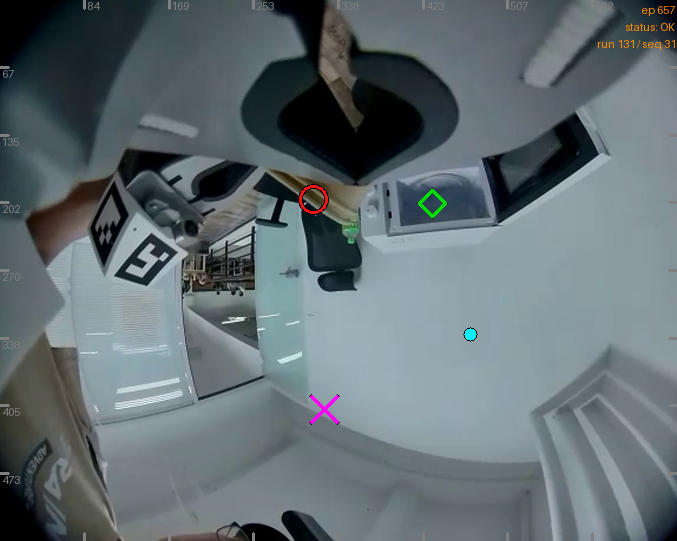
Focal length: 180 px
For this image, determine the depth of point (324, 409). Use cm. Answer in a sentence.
Relative to the camera, point (324, 409) sits at a depth of 157 cm.
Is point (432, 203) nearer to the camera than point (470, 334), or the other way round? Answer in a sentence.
For point (470, 334) versus point (432, 203), closer to the camera is point (432, 203).
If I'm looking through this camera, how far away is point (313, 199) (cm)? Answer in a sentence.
The photo places point (313, 199) at a depth of 16 cm.
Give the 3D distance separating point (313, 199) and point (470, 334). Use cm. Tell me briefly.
Straight-line distance, point (313, 199) to point (470, 334): 121 cm.
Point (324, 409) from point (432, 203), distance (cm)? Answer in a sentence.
The distance of point (324, 409) from point (432, 203) is about 203 cm.
